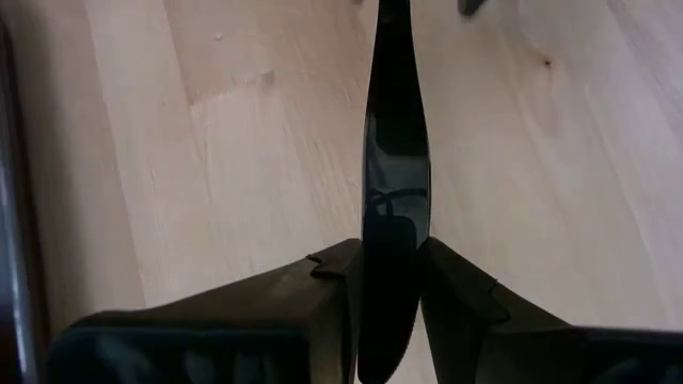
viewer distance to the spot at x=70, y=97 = 19.2 cm.
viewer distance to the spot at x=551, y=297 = 13.3 cm.
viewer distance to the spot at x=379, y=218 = 9.8 cm.
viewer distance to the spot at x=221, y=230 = 16.4 cm.
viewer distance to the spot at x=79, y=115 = 18.9 cm.
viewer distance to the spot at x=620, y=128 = 13.5 cm.
